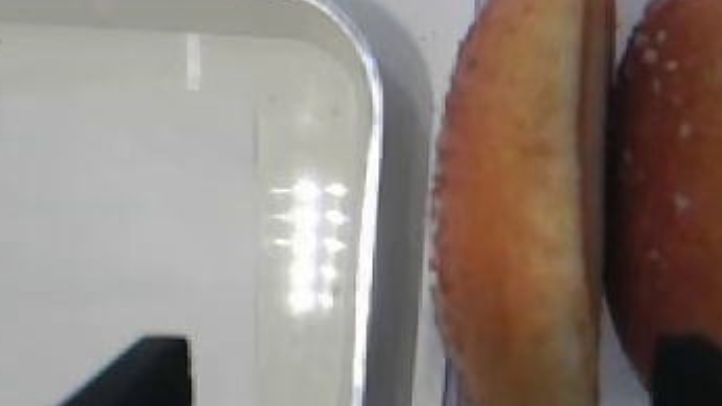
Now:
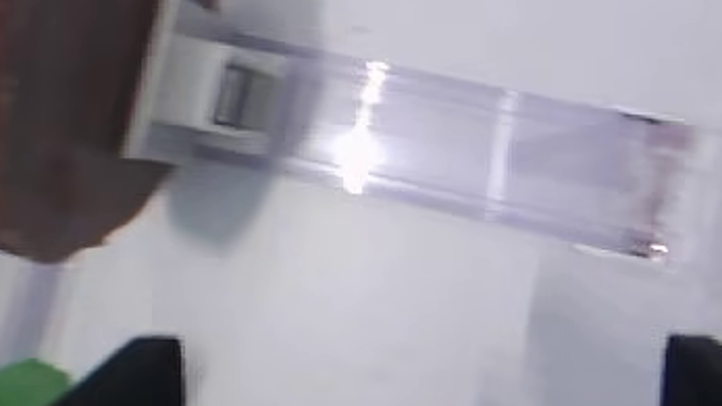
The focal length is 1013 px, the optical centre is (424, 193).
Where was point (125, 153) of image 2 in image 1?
out of view
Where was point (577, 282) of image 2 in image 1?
out of view
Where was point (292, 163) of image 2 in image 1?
out of view
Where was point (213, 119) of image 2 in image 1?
out of view
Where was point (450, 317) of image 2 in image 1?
out of view
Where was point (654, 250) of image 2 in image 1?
out of view
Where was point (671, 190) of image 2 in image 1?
out of view
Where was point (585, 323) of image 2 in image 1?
out of view
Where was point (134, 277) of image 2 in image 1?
out of view
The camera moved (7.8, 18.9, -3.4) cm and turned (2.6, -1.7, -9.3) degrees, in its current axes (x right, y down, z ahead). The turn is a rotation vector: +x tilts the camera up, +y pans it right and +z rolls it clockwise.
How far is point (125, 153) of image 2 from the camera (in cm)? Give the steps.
In image 1: out of view, so can't triangulate
Depth ≈ 22.6 cm
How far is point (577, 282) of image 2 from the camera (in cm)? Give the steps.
In image 1: out of view, so can't triangulate
Depth ≈ 25.1 cm
